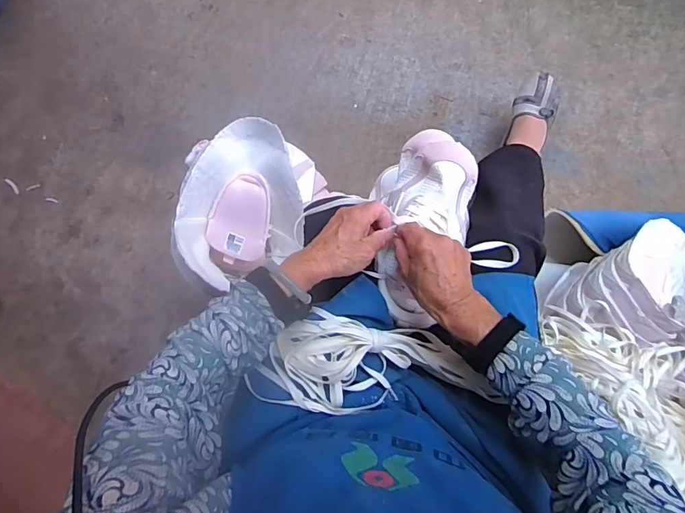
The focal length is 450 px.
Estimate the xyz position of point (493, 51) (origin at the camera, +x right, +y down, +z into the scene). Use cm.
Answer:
(34.7, -47.4, 101.1)

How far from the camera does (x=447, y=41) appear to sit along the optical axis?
1.014 meters

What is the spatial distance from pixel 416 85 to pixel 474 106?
0.451 ft

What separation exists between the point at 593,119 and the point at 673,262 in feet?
1.206

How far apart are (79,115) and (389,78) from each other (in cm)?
71.6

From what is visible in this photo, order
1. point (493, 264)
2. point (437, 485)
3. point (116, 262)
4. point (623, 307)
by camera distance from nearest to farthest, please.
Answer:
1. point (437, 485)
2. point (493, 264)
3. point (623, 307)
4. point (116, 262)

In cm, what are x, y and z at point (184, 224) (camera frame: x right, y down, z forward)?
(-20.8, -4.2, 58.3)

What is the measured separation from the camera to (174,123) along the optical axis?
3.290 feet

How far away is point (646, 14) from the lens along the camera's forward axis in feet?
3.320

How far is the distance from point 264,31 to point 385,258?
0.740 m

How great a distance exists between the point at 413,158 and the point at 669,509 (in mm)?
430

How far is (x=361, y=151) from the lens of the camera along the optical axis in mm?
984

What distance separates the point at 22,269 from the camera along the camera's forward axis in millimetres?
967

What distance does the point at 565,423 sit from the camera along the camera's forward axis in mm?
400

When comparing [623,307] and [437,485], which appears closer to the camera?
[437,485]

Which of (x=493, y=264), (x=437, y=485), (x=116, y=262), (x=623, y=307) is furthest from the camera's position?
(x=116, y=262)

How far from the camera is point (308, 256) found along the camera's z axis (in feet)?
1.597

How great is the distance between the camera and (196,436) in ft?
1.350

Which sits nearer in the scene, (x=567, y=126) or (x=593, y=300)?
(x=593, y=300)

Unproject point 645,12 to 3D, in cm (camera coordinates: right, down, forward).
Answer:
(70.0, -56.5, 101.3)

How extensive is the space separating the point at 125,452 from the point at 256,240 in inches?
12.58

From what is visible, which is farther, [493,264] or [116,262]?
[116,262]

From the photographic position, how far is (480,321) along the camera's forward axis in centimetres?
45.9
